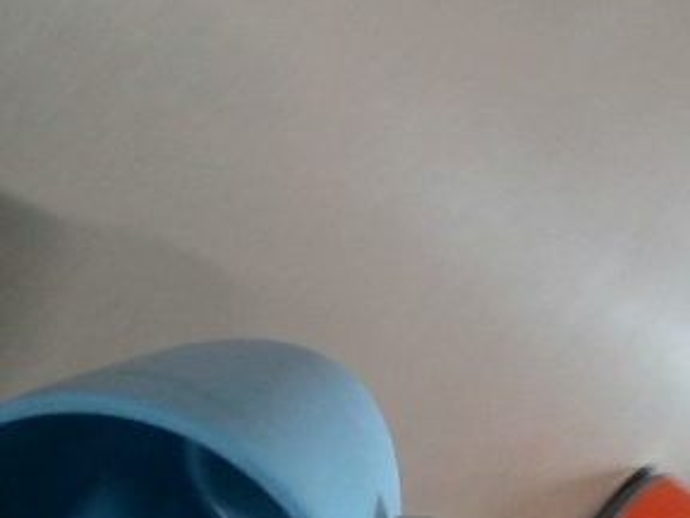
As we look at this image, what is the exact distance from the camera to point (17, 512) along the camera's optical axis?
0.569 ft

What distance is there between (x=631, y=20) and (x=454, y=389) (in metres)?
0.199

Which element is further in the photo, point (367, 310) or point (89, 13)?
point (367, 310)

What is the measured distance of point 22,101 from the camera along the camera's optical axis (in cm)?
22.7

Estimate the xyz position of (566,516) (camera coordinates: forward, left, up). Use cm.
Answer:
(73.5, -17.9, -20.8)

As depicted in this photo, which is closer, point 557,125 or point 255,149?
point 255,149

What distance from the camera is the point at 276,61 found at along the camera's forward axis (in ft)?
0.913

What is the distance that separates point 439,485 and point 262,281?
9.41 inches

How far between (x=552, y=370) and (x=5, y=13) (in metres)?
0.418

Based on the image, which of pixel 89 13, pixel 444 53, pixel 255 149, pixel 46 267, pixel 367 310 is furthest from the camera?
pixel 367 310

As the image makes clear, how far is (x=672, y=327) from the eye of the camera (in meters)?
0.703

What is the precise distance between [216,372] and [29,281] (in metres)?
0.119

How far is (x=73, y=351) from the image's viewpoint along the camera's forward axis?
0.275 m

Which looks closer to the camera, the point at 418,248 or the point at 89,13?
the point at 89,13

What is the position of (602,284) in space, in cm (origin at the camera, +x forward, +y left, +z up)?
(55.2, -15.6, -1.5)

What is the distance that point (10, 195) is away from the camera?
0.778 ft

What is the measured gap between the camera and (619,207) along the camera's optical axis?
51.6 centimetres

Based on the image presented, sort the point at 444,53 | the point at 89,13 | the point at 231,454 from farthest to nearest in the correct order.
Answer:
the point at 444,53 → the point at 89,13 → the point at 231,454

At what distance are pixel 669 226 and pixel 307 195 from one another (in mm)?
352

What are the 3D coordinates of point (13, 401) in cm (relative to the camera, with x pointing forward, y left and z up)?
(13.3, 4.6, -2.0)

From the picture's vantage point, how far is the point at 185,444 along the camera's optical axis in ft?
0.762

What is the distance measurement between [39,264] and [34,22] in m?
0.066

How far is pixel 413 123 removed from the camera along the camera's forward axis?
1.118 ft
